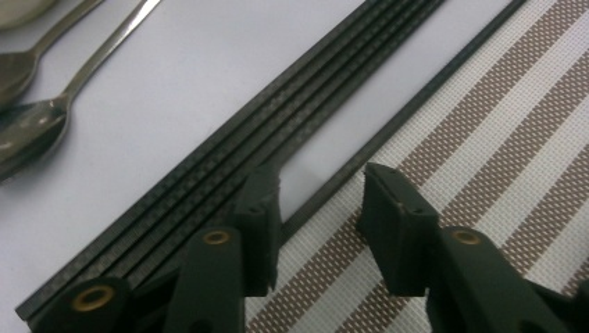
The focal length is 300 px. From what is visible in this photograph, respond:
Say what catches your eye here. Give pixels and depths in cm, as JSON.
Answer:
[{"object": "single black chopstick", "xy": [418, 104], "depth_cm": 12.2}]

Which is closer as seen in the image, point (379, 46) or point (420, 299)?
point (420, 299)

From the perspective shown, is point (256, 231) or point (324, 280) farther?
point (324, 280)

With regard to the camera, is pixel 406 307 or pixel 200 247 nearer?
pixel 200 247

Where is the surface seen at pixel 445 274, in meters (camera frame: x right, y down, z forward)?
(0.031, 0.022, 0.062)

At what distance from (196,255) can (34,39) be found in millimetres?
143

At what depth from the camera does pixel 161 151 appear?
0.12 metres

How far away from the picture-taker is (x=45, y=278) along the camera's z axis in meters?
0.11

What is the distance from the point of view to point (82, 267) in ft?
0.34

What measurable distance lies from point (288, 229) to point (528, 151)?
0.10 m

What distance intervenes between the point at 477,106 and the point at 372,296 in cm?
8.5

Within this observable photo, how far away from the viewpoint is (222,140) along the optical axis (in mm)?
117

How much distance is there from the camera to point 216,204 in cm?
11.1

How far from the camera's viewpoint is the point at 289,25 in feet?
0.44

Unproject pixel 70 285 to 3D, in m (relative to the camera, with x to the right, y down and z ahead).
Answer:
(-0.079, 0.042, 0.105)

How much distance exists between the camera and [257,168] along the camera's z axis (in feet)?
0.37

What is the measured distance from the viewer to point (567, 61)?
0.12 m

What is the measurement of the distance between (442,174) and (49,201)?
15.2 cm
